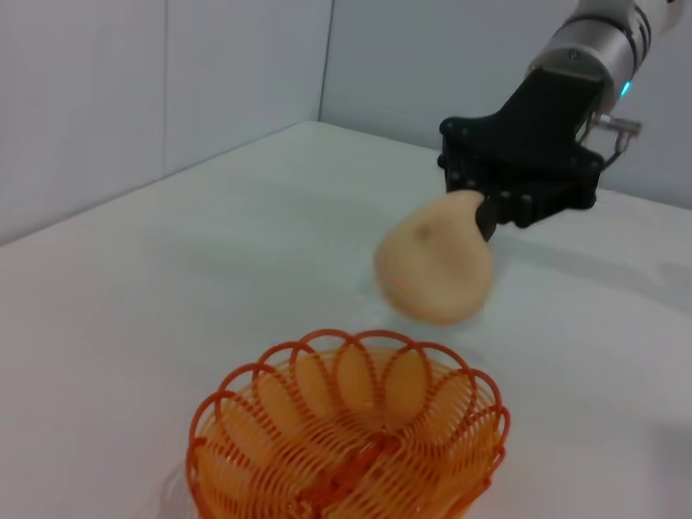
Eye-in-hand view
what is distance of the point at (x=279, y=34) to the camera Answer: I'd estimate 81.5 centimeters.
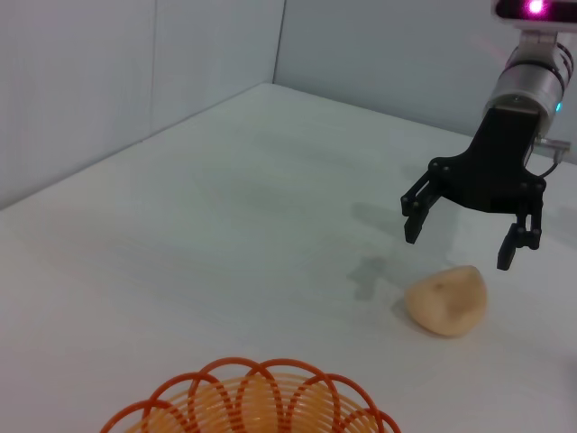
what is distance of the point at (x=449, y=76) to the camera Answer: I'd estimate 89.1 centimeters.
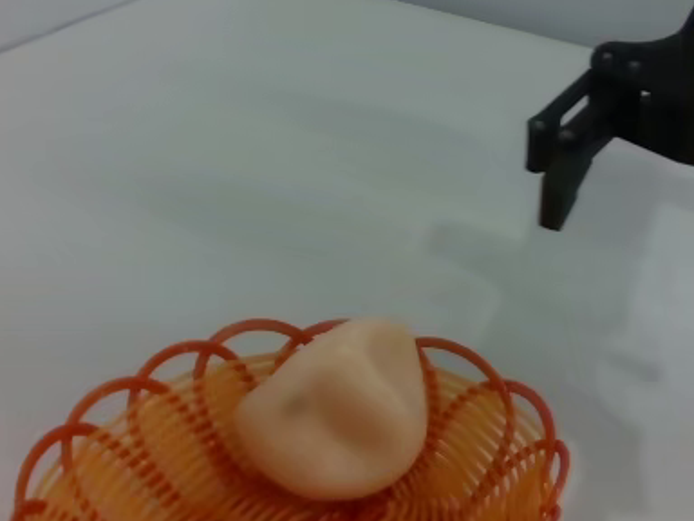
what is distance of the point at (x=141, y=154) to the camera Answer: I'd estimate 59.2 centimeters.
